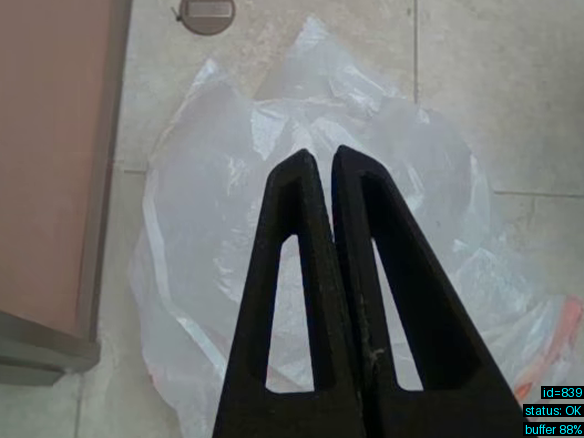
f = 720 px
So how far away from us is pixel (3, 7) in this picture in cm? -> 40.4 centimetres.
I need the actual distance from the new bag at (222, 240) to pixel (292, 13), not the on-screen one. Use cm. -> 36.4 centimetres.
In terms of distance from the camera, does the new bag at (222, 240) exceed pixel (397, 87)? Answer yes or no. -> No.
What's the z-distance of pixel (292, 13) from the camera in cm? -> 79.2 centimetres.
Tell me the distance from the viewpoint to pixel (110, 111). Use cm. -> 68.6 centimetres.
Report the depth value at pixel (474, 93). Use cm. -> 77.9 centimetres.
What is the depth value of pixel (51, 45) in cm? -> 49.6 centimetres.
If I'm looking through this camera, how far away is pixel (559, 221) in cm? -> 73.8 centimetres.
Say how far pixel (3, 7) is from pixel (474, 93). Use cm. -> 51.8 centimetres.
